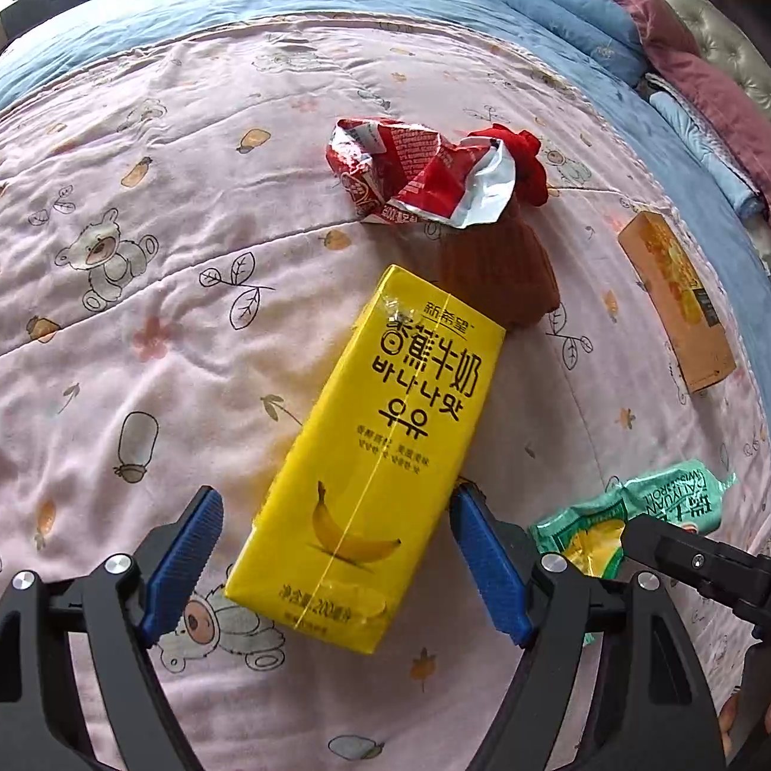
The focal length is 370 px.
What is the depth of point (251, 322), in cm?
14.6
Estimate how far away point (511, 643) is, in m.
0.122
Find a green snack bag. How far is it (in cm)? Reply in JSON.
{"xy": [630, 509], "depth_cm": 12.1}
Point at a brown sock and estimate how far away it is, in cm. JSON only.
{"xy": [502, 280], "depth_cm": 13.2}
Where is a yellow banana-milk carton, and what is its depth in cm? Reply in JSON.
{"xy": [370, 455], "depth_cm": 10.2}
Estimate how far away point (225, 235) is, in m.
0.155
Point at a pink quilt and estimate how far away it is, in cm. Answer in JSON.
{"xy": [98, 368], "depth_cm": 13.3}
